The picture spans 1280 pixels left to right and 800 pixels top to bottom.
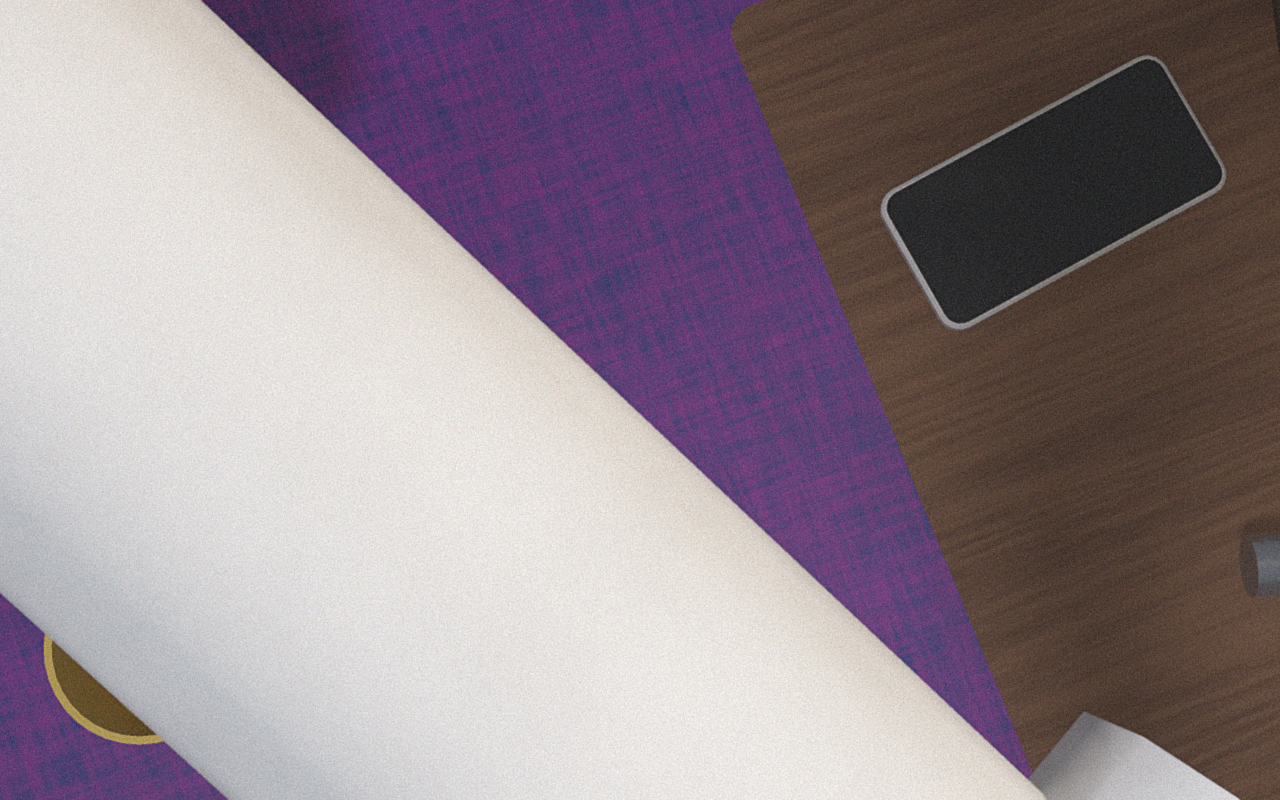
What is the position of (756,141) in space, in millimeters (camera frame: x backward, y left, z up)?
(-984, -51, 113)

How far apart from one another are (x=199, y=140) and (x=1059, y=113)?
0.736 meters

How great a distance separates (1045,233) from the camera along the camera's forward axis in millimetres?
972

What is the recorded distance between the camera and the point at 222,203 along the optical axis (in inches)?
11.26

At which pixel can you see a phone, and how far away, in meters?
(1052, 192), 0.974 meters

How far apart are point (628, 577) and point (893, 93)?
722 millimetres

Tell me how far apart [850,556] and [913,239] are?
139mm

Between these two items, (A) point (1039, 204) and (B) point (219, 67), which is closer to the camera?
(B) point (219, 67)

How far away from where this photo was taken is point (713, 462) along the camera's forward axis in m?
0.967

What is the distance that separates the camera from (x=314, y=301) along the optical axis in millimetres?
287

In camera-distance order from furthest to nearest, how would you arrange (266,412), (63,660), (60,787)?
(60,787) → (63,660) → (266,412)

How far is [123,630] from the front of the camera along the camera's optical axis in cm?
29.1

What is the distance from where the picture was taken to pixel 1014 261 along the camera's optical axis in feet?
3.184

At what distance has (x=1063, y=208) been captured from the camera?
97.3cm

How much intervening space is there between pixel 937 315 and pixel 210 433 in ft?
2.350

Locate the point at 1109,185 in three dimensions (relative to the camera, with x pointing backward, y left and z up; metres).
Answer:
(-0.975, -0.203, 0.093)

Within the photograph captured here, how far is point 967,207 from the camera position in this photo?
0.973m

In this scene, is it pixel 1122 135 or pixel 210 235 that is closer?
pixel 210 235
